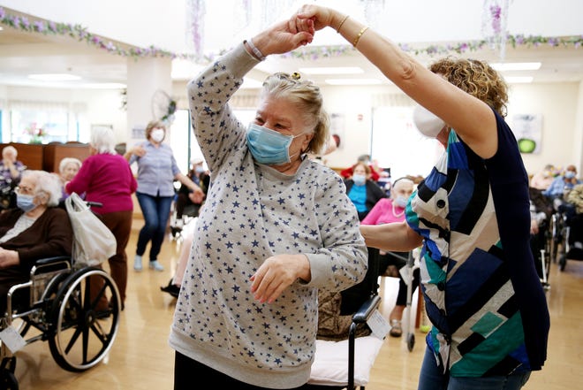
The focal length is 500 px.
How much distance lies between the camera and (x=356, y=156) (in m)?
12.5

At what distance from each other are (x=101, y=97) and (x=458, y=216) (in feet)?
52.9

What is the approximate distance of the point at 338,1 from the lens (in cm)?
644

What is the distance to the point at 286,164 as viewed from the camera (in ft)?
4.22

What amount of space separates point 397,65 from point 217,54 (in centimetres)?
696

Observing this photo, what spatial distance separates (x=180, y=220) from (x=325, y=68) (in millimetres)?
4047

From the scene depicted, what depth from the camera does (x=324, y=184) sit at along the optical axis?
1.24 meters

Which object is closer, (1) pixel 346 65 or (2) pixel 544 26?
(2) pixel 544 26

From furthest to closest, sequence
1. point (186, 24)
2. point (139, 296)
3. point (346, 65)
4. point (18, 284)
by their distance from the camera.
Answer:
point (346, 65) → point (186, 24) → point (139, 296) → point (18, 284)

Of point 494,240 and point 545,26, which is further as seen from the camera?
point 545,26

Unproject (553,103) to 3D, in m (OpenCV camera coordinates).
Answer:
(5.67, -1.97, 10.88)

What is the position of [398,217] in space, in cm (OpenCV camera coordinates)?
(89, 18, 418)

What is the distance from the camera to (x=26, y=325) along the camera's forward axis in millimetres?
3006

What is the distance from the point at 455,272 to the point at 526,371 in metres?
0.28

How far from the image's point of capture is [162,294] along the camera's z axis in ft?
15.1

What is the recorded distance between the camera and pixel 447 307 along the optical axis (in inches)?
45.9

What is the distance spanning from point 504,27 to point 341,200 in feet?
19.2

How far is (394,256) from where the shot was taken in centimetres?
408

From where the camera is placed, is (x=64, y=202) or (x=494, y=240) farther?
(x=64, y=202)

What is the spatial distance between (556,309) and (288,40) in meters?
4.46

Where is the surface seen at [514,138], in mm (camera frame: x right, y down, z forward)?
(470, -119, 1059)

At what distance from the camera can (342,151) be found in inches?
494

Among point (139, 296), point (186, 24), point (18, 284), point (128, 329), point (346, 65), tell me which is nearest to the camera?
point (18, 284)
